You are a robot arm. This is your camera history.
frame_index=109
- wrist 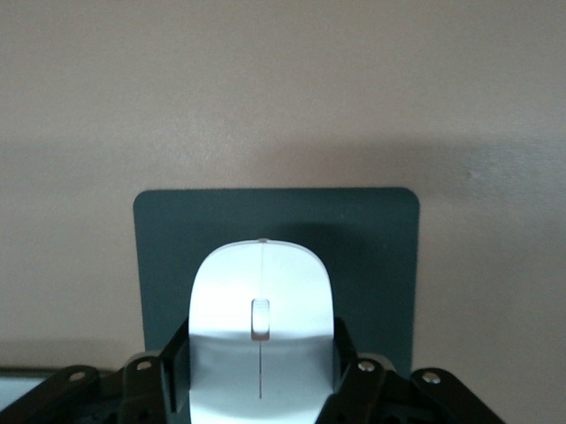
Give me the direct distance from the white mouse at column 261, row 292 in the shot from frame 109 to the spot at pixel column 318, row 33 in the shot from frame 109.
13.8 cm.
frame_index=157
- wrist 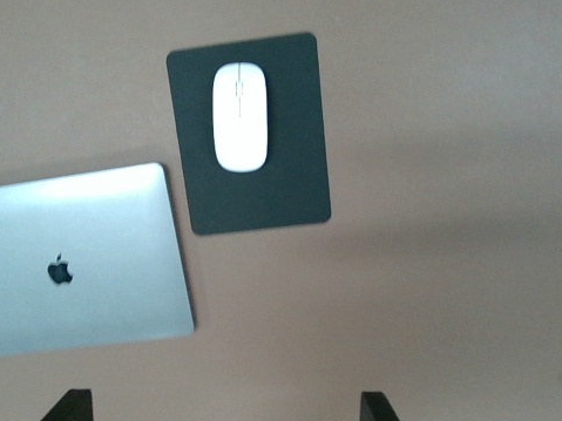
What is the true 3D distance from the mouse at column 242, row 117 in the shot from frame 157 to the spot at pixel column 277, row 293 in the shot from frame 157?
21.2 cm.
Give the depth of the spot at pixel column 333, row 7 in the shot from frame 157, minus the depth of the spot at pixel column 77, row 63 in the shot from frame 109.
30.5 cm.
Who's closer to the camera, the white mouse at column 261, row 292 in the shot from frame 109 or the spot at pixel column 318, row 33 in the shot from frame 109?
The white mouse at column 261, row 292 in the shot from frame 109.
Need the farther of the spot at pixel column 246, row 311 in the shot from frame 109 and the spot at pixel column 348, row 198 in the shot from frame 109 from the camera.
The spot at pixel column 348, row 198 in the shot from frame 109.
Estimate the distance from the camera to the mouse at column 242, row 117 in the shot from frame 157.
49.2 cm.
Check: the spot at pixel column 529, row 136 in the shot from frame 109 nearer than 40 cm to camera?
Yes.
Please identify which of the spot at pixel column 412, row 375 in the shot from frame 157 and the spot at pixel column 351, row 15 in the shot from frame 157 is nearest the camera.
The spot at pixel column 351, row 15 in the shot from frame 157.
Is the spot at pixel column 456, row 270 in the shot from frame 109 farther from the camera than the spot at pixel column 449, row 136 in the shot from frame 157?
No.
